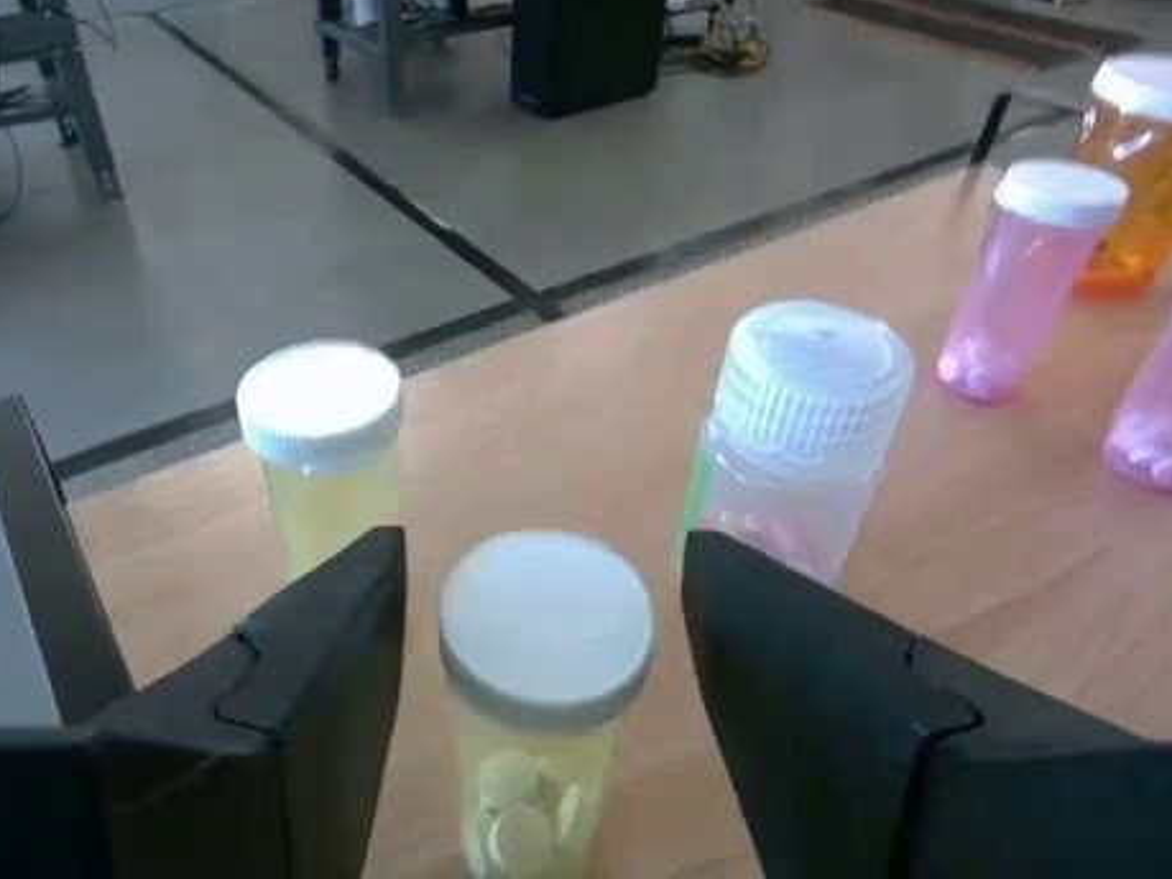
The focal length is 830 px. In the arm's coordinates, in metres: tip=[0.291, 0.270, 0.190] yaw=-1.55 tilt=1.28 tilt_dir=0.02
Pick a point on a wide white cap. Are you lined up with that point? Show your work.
Wide white cap: at (1060, 192)
Going straight down, the gripper lands at: (561, 570)
Offset right in the image: about 0.130 m
Offset up in the image: about 0.117 m
Image right, in the arm's axes = (cos(yaw), sin(yaw)) = (cos(-1.55), sin(-1.55)) = (0.021, -1.000)
Image up, in the arm's axes = (-sin(yaw), cos(yaw)) = (1.000, 0.021)
Move = offset right * image right + offset up * image up = 0.130 * (0.021, -1.000) + 0.117 * (1.000, 0.021) = (0.120, -0.128) m
New position = tip + move = (0.291, 0.270) + (0.120, -0.128) = (0.411, 0.142) m
Length of the move = sqrt(0.120^2 + (-0.128)^2) = 0.175 m
Lined up (within 0.02 m)? 0.175 >= 0.02, so no
